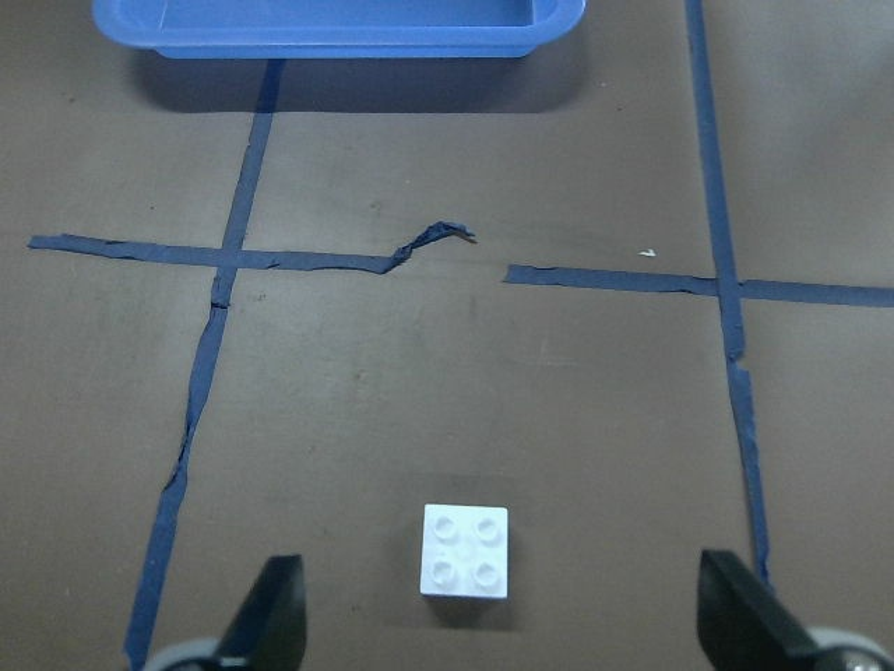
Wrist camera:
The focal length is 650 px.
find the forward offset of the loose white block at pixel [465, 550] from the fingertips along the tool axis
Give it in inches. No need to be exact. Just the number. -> 3
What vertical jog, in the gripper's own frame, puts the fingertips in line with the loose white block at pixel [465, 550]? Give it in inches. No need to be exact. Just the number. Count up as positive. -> -1
